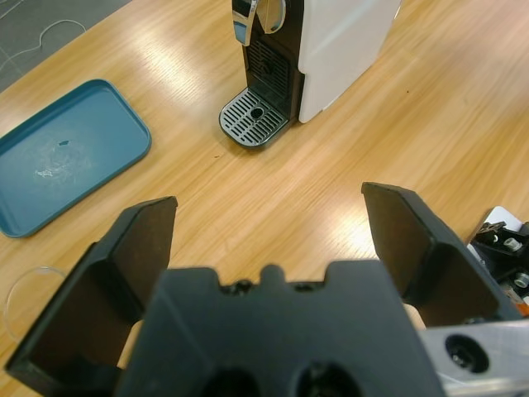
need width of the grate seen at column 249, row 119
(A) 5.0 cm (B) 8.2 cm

B

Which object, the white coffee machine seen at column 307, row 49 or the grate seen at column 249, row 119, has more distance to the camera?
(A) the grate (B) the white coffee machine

A

